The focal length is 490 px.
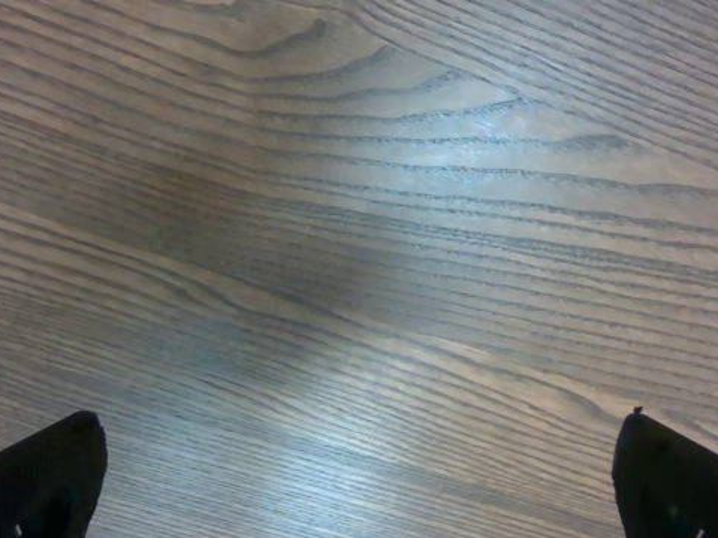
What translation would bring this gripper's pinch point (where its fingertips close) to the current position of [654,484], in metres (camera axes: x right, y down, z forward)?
(0.048, 0.000, -0.019)

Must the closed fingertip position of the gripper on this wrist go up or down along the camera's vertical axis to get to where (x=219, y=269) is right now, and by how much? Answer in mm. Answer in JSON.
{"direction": "up", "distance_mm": 34}

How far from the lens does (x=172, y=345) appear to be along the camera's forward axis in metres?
0.235

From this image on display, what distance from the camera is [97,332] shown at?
23.2 cm

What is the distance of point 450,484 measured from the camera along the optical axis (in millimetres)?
262

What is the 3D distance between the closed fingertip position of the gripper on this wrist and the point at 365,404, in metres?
0.157

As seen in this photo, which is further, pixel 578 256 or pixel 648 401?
pixel 648 401

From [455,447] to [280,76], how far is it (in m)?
0.203

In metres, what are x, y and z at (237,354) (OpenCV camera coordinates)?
(-0.060, 0.042, 0.238)

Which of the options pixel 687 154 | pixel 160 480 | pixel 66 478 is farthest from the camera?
pixel 160 480

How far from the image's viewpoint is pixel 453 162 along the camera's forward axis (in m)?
0.223

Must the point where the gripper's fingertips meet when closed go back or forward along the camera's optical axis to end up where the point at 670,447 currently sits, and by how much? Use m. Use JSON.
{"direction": "back", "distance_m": 0.020}

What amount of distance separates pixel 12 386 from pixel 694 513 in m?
0.276

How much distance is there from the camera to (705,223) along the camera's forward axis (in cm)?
23.6

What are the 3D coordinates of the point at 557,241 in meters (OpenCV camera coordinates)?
(0.095, -0.013, 0.234)

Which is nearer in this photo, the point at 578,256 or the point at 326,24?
the point at 326,24

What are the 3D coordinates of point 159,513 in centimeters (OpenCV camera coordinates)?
(-10.7, 13.1, 25.6)

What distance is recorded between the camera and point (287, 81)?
8.31 inches

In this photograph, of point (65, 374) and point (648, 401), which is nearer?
point (65, 374)

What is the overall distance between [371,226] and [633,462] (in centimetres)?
16.1

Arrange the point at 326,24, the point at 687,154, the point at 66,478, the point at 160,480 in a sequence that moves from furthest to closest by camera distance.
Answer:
the point at 160,480 → the point at 687,154 → the point at 326,24 → the point at 66,478

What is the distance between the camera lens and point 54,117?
0.209 meters

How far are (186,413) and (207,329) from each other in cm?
4.7

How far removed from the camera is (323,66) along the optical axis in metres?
0.211

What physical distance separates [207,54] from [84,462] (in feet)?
0.580

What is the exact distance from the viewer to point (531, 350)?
9.70 inches

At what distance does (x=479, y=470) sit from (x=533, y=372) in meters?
0.061
